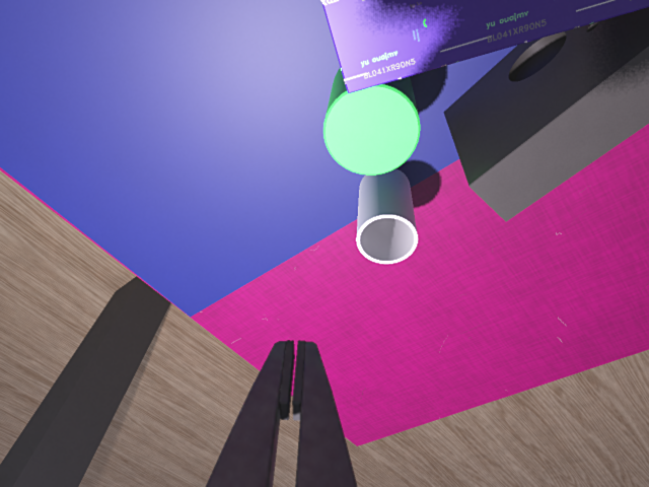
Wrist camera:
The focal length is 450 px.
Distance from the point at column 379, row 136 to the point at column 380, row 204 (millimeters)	62
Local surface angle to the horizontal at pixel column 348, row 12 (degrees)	0
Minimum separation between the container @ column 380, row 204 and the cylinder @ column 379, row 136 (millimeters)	33
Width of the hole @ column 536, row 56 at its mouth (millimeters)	38
